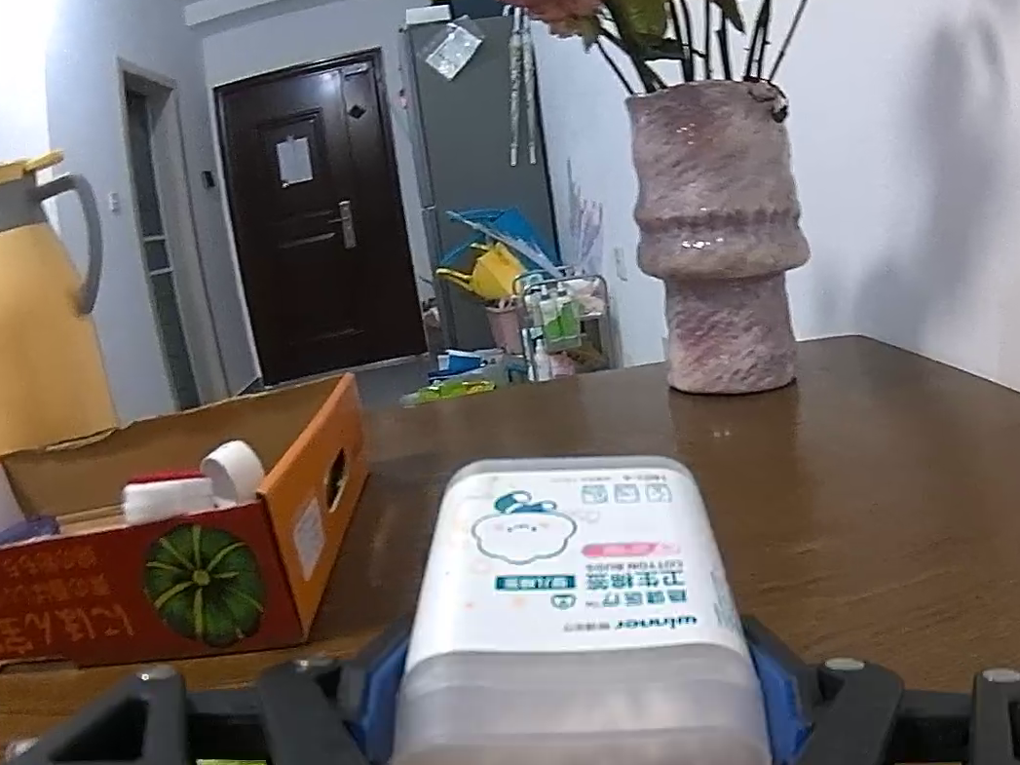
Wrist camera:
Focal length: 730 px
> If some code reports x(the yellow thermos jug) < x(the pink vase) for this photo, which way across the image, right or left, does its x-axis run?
right
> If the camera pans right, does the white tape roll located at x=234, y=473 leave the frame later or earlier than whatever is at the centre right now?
earlier
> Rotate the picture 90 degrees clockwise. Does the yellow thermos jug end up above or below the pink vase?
above
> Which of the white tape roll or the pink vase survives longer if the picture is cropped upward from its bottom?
the pink vase
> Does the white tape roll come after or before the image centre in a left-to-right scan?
before
